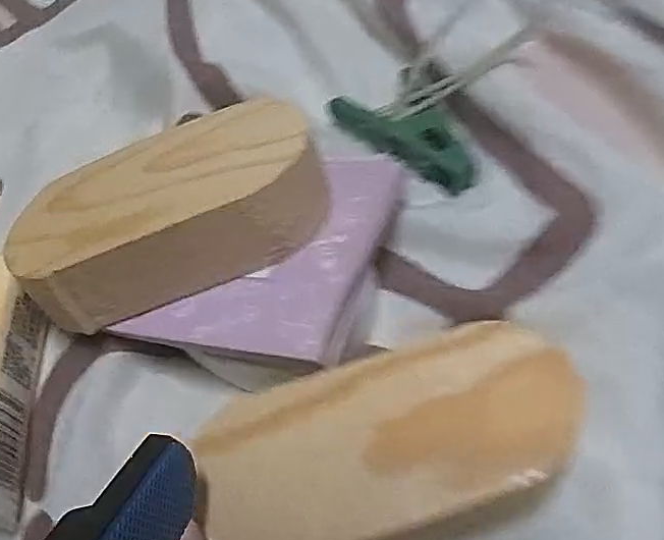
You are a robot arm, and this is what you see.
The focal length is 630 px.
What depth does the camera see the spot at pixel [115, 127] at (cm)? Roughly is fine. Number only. 22
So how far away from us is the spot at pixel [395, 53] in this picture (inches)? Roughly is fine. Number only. 8
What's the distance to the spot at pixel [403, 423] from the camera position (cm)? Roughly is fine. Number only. 12
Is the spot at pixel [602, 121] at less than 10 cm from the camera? no
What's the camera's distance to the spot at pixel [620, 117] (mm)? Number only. 165
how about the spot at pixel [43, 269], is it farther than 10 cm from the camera yes
